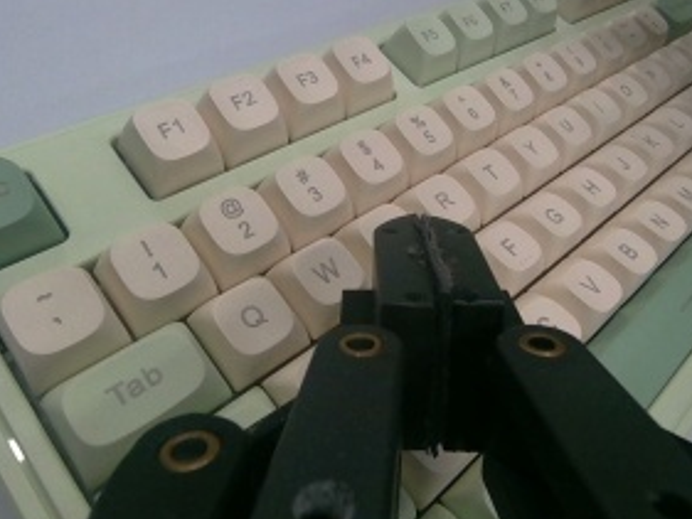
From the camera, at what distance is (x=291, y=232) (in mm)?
118

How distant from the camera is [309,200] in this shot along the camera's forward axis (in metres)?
0.118

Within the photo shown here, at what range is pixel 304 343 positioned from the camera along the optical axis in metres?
0.107

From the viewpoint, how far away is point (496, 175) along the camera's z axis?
0.139 meters

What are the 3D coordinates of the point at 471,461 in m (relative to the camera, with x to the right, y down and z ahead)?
(0.021, 0.034, 0.089)

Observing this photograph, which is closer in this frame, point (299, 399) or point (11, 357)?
point (299, 399)

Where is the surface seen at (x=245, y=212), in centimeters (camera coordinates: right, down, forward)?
(-2.1, -1.0, 11.2)

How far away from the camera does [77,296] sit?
9.5cm

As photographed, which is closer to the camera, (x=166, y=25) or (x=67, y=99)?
(x=67, y=99)

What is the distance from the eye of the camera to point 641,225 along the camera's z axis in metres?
0.143

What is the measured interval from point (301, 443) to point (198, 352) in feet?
0.148

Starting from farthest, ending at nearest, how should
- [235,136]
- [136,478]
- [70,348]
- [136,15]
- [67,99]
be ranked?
[136,15], [67,99], [235,136], [70,348], [136,478]

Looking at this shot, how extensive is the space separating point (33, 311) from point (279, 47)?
0.480 ft

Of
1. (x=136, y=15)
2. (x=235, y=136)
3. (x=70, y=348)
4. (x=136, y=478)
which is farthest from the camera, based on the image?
(x=136, y=15)

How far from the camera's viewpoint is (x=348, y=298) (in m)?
0.090

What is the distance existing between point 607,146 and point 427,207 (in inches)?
2.93

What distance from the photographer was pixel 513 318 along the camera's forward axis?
0.262 ft

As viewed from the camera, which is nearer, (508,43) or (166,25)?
(508,43)

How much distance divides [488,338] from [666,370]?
7.2 centimetres

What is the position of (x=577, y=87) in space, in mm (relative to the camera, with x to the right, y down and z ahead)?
(77, -57, 174)

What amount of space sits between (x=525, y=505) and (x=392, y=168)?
0.272 ft

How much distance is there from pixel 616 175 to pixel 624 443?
0.386 feet

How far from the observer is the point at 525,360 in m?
0.068
